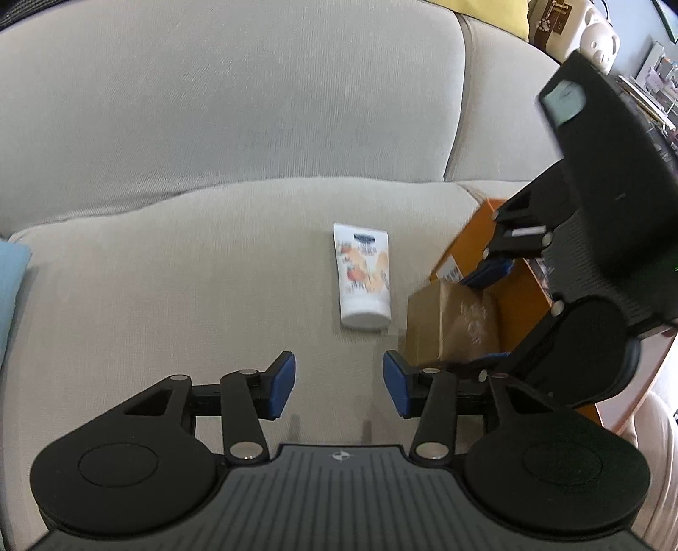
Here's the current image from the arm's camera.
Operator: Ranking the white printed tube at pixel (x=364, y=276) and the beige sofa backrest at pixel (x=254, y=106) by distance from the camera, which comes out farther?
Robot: the beige sofa backrest
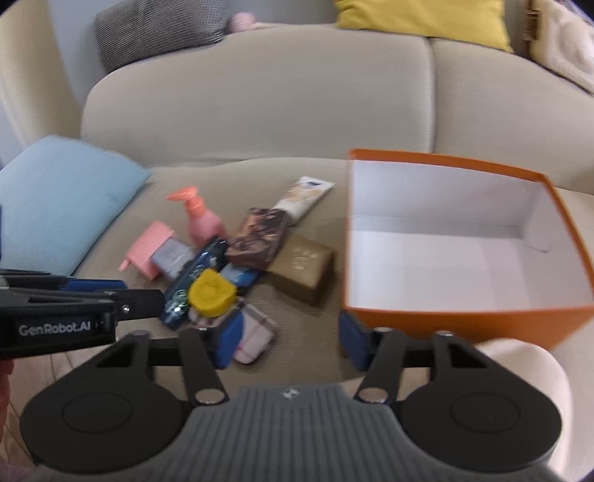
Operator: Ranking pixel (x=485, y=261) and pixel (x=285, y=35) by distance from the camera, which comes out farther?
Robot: pixel (x=285, y=35)
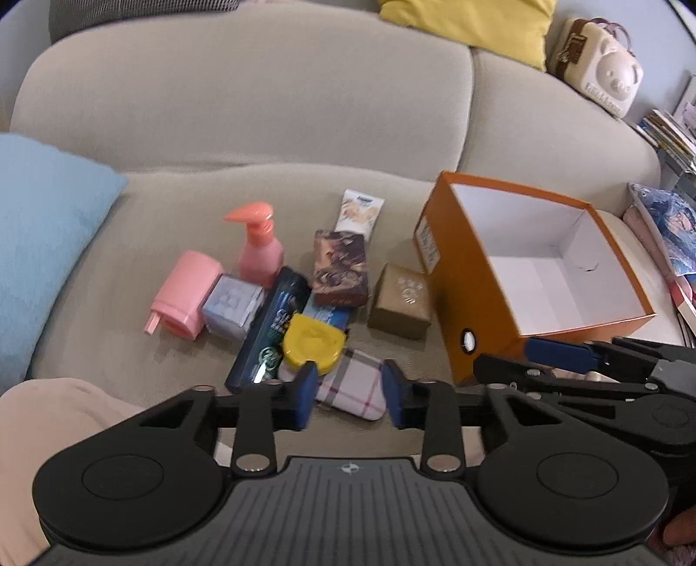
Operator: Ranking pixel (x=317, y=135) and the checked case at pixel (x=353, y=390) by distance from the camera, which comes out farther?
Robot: pixel (x=317, y=135)
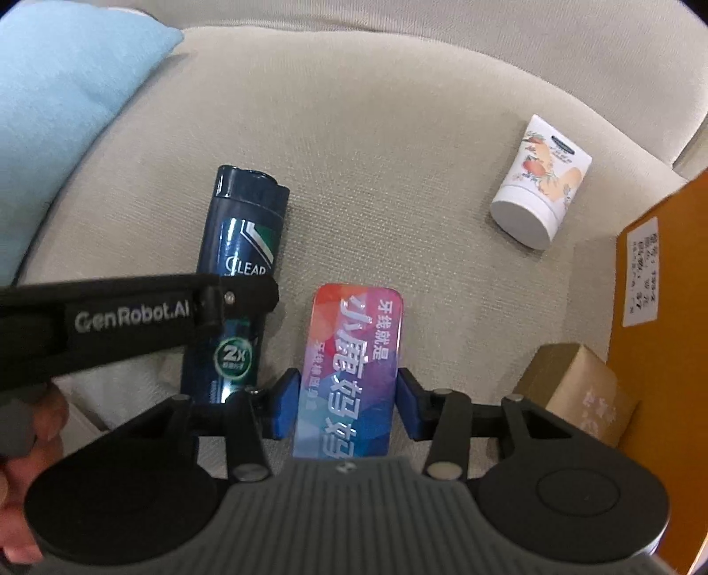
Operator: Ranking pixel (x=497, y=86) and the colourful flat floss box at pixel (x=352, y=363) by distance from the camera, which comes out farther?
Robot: pixel (x=497, y=86)
